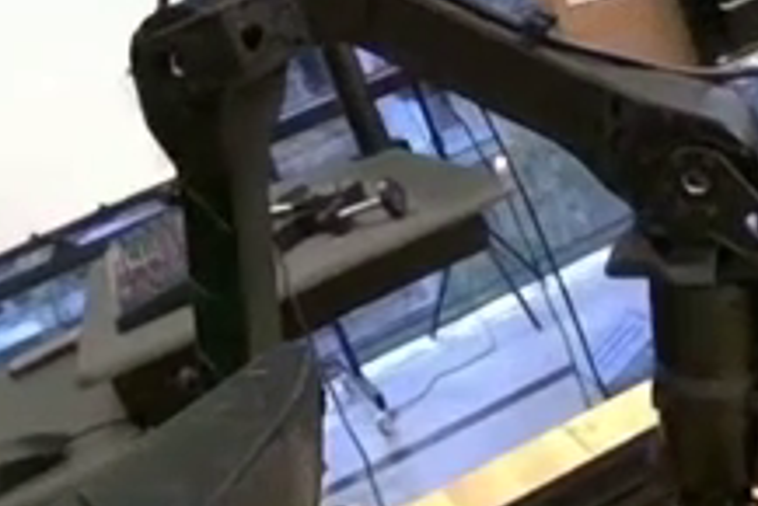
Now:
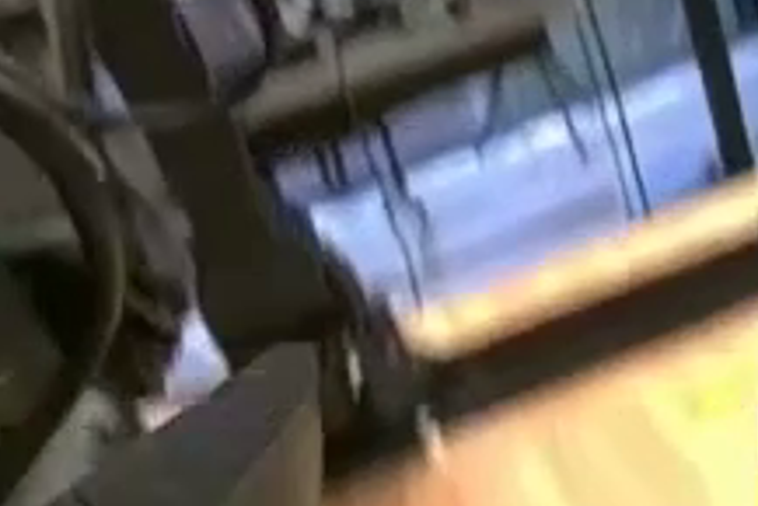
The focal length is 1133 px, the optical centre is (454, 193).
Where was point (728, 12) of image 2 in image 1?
hidden
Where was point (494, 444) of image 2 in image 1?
out of view
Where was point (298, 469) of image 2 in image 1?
on the gripper
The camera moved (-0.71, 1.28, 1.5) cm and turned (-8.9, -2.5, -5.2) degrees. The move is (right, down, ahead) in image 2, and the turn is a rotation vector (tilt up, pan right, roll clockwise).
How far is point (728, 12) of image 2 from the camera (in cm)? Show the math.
Match in image 1: hidden, so can't triangulate
Depth ≈ 354.7 cm
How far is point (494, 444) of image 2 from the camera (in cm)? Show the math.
Match in image 1: out of view, so can't triangulate
Depth ≈ 67.4 cm
